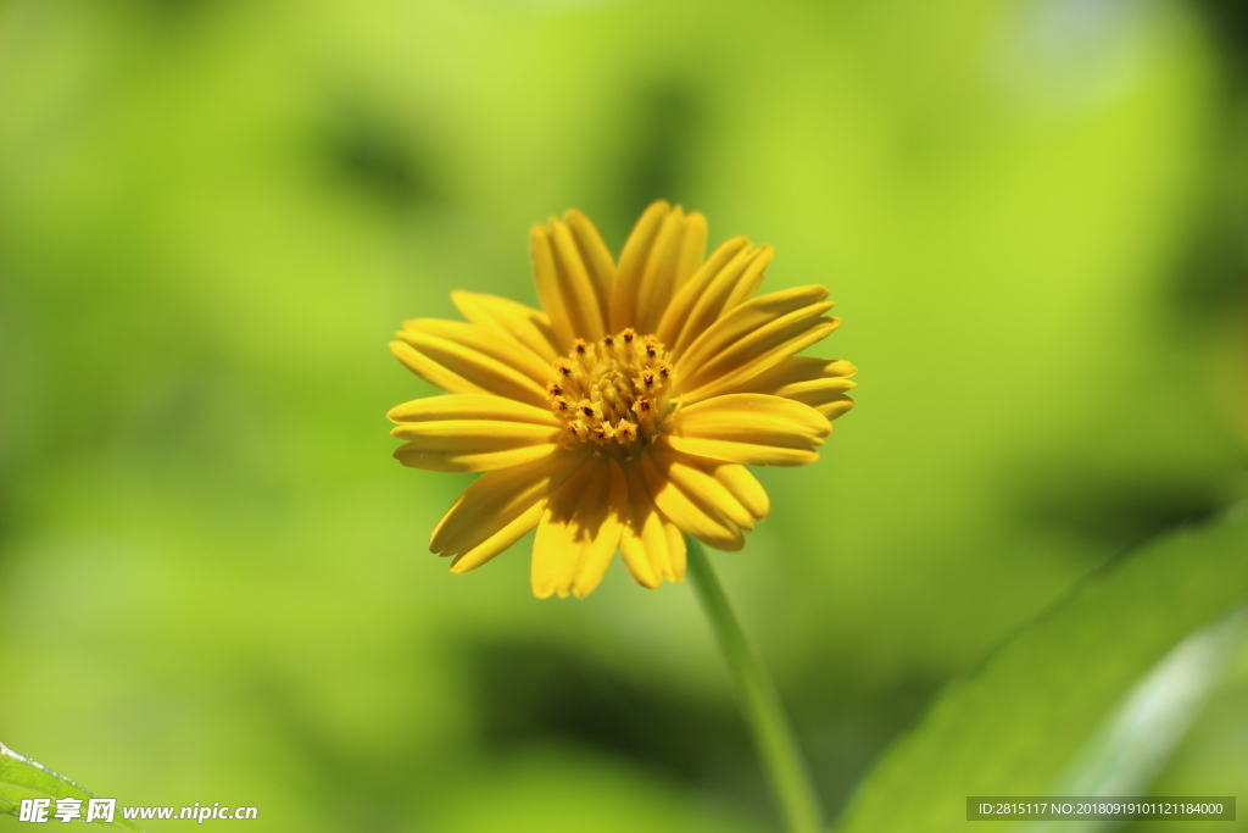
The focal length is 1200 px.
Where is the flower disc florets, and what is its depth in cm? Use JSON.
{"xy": [613, 393], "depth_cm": 6.6}
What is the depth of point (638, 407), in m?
0.065
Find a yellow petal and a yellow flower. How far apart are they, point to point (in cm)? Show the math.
Yellow petal: pixel (472, 410), depth ~ 6.2 cm
Yellow flower: pixel (620, 401), depth ~ 6.6 cm
Offset across the image ~ 0.8 cm
Depth offset = 6.6 - 6.2 = 0.4 cm
Straight-line distance = sqrt(offset across the image**2 + depth offset**2) = sqrt(0.8**2 + 0.4**2) = 0.9 cm
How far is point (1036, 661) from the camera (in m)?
0.068
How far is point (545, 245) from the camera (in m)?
0.067
